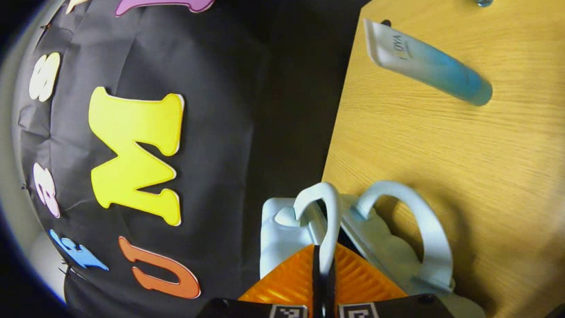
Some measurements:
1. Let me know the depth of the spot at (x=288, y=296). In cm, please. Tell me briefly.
The spot at (x=288, y=296) sits about 8.0cm away.
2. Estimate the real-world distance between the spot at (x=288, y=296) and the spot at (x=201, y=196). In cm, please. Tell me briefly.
It's about 45.4cm.
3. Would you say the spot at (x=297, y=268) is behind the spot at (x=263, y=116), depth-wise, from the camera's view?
no
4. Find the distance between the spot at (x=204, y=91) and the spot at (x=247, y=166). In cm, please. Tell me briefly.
Best guess: 20.9cm.
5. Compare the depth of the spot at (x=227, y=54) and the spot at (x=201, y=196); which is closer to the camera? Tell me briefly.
The spot at (x=227, y=54).
